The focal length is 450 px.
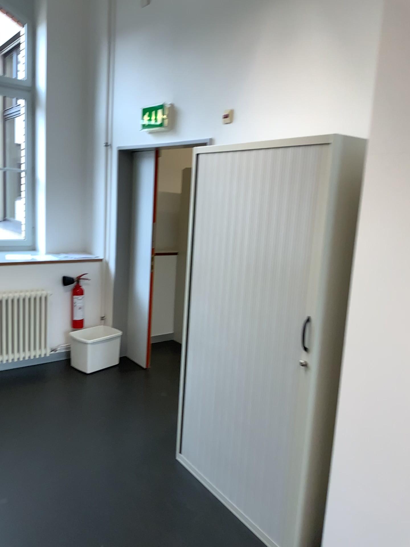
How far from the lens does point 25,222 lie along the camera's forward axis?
473 centimetres

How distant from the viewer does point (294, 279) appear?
6.40ft

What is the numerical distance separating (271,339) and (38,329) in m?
2.66

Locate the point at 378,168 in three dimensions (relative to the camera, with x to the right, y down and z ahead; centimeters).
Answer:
(62, -35, 162)

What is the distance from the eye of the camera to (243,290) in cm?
224

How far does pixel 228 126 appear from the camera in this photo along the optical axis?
2.97 metres

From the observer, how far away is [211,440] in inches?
99.3

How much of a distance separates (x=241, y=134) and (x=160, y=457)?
6.82ft

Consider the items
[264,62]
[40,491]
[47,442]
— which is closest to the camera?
[40,491]

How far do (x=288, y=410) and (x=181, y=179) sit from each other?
3.17m

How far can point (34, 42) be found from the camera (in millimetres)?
4328

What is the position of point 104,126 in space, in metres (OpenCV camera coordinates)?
(-0.95, -1.35, 4.34)

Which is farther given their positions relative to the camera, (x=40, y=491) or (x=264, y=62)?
(x=264, y=62)

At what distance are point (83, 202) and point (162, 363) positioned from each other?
6.00 feet

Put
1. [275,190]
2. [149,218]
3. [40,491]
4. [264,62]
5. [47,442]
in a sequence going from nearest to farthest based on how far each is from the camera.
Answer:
[275,190] → [40,491] → [264,62] → [47,442] → [149,218]

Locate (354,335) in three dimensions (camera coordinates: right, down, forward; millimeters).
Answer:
(571, 258, 1729)

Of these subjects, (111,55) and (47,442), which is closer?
(47,442)

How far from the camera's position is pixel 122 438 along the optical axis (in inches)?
119

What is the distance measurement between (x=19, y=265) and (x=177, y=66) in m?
2.14

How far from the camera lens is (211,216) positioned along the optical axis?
7.99ft

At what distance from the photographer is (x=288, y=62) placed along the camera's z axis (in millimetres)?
2553

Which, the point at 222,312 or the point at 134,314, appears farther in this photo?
the point at 134,314

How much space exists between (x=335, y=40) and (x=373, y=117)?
93 cm
